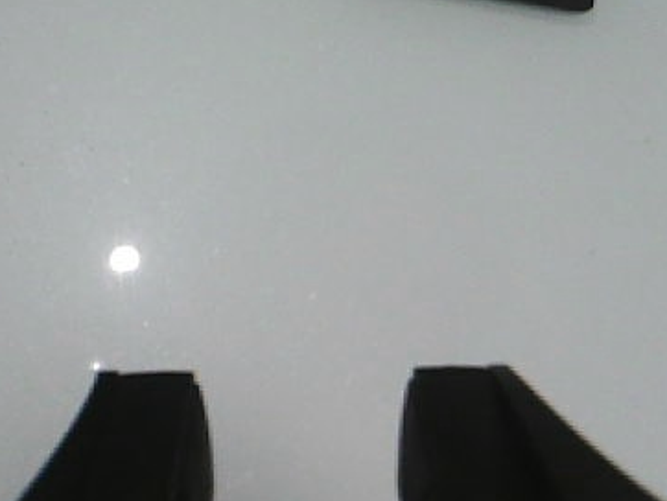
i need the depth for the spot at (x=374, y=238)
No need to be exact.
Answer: 43 centimeters
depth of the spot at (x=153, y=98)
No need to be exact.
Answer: 46 centimeters
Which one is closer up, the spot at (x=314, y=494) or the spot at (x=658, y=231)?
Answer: the spot at (x=314, y=494)
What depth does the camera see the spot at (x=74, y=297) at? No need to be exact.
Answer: 39 centimeters
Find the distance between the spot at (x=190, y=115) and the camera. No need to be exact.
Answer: 46 centimeters
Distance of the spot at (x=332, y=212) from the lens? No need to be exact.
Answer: 43 centimeters
